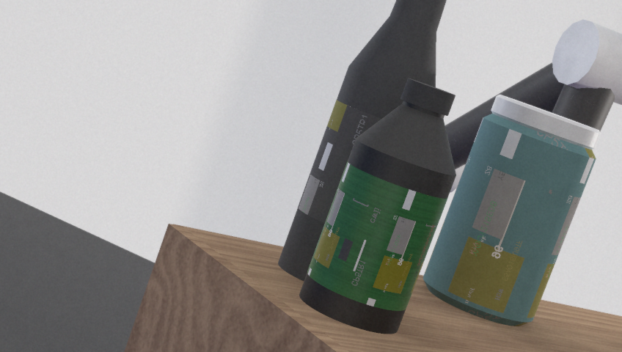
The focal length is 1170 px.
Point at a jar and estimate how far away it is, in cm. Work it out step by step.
Pixel: (511, 212)
Edges: (473, 314), (549, 112)
Size in pixels = √((549 - 473)² + (314 - 112)²) = 216 px
Actual size ≈ 15.2 cm
Distance from the camera = focal length × actual size / size in pixels = 1170 × 15.2 / 216 = 82.3 cm
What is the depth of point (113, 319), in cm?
478.4
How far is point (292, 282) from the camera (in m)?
0.734
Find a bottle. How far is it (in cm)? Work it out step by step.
Pixel: (384, 215)
Edges: (344, 322), (432, 87)
Size in pixels = √((432 - 344)² + (322 - 87)²) = 251 px
Actual size ≈ 14.6 cm
Distance from the camera = focal length × actual size / size in pixels = 1170 × 14.6 / 251 = 68.1 cm
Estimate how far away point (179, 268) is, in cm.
75.1
